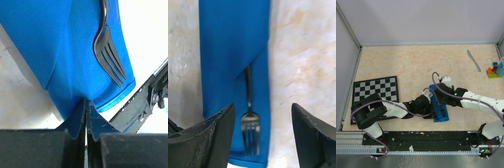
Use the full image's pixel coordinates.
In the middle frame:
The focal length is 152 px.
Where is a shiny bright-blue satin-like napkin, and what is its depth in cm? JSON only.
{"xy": [231, 42], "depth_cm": 17.6}
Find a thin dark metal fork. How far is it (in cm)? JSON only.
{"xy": [250, 122], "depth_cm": 21.3}
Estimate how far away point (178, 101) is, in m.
0.214
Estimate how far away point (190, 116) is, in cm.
22.0
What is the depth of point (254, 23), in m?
0.173
